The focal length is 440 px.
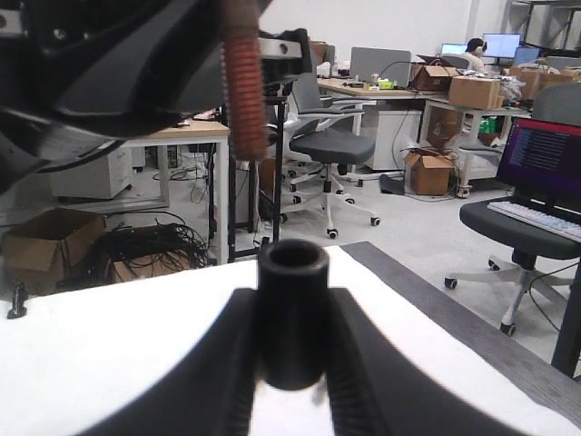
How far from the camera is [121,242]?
2.036 meters

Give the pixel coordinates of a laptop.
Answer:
[546, 168]

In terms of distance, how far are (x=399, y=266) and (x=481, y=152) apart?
1.629 meters

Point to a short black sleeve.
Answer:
(292, 272)

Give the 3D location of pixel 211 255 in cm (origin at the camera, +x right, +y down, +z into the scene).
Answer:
(-40.3, 28.8, 223.7)

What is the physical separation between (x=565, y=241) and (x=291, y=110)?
1.517m

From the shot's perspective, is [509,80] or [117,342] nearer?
[117,342]

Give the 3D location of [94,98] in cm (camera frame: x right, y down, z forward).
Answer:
(-5.8, -2.9, 13.2)

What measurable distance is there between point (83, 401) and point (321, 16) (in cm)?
442.4

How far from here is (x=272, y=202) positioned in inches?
105.50

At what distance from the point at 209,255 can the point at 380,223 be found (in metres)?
1.255

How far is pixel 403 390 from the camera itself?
7.1 centimetres

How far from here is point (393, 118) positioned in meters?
3.684

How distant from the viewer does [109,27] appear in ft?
0.421

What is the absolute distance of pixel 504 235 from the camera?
1.807 metres

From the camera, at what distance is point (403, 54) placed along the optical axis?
11.942 ft

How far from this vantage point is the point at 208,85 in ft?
0.469

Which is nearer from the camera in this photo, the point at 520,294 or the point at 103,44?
the point at 103,44

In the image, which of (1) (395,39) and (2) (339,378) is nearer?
(2) (339,378)
